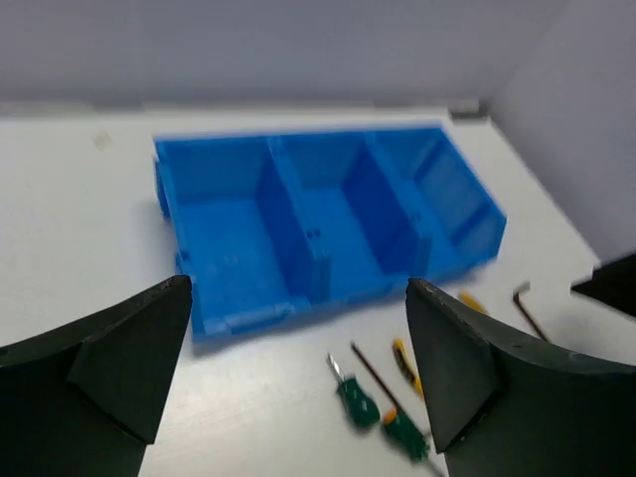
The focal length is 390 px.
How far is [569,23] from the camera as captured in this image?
804 millimetres

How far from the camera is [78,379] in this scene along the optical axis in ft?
0.26

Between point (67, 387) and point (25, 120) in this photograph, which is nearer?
point (67, 387)

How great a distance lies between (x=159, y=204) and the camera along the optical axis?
52.7 centimetres

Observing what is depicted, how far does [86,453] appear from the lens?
83 mm

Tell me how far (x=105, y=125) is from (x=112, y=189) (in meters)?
0.14

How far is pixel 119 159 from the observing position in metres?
0.59

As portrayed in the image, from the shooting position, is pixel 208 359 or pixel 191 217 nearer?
pixel 208 359

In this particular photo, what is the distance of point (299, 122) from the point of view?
0.77 metres

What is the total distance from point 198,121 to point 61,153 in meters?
0.22

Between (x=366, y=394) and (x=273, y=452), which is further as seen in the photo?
(x=366, y=394)

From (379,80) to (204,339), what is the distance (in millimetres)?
643

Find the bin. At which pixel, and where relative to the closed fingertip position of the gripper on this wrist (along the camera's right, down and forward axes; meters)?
(239, 316), offset (-0.075, 0.068, 0.297)

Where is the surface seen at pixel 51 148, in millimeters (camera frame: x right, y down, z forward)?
(-384, -139, 572)

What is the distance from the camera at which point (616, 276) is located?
45.0 cm

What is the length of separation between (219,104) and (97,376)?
28.42 inches

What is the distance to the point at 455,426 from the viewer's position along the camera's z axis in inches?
3.85

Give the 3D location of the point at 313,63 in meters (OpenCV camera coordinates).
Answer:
(0.006, -0.335, 0.726)
